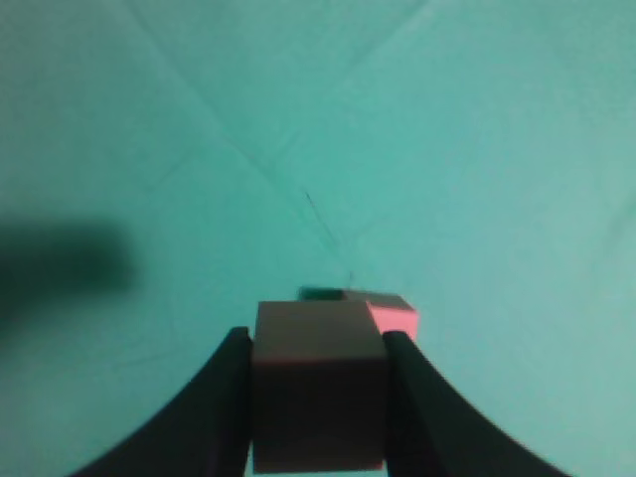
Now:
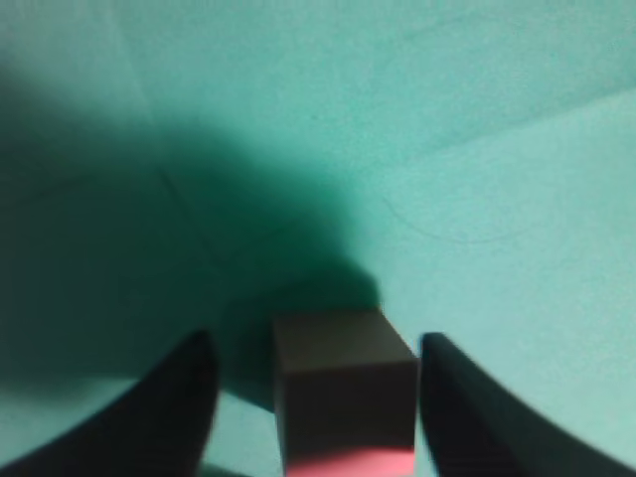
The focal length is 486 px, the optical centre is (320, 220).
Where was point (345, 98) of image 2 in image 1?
[296, 61]
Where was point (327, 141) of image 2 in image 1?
[296, 86]
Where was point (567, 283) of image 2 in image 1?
[466, 112]
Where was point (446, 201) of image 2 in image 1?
[373, 93]
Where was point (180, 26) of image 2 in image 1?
[203, 59]
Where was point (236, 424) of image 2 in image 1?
[310, 257]
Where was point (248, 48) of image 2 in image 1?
[239, 56]
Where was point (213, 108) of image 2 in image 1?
[233, 93]
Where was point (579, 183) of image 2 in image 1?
[445, 53]
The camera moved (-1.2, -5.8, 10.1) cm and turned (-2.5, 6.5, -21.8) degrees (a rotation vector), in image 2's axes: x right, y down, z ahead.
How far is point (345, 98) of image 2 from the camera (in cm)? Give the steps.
Same point in image 1: (296, 61)
Lens distortion: small
Corrected for the turn = (296, 61) rotated by (2.5, -6.5, 21.8) degrees = (307, 29)
Disparity in y = 29 − 98 = -69 px
Pixels from centre = 29 − 220 = -191 px
Depth = (focal length × move down − pixels from centre × move ahead) ÷ disparity = (486 × (-5.8) − (-191) × 10.1) ÷ (-69) = (-2818.8 − (-1929.1)) ÷ (-69) = -889.7 ÷ (-69) = 12.9 cm
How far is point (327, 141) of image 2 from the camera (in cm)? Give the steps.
Same point in image 1: (296, 86)
Lens distortion: small
Corrected for the turn = (296, 86) rotated by (2.5, -6.5, 21.8) degrees = (298, 53)
Disparity in y = 53 − 141 = -88 px
Pixels from centre = 53 − 220 = -167 px
Depth = (focal length × move down − pixels from centre × move ahead) ÷ disparity = (486 × (-5.8) − (-167) × 10.1) ÷ (-88) = (-2818.8 − (-1686.7)) ÷ (-88) = -1132.1 ÷ (-88) = 12.9 cm
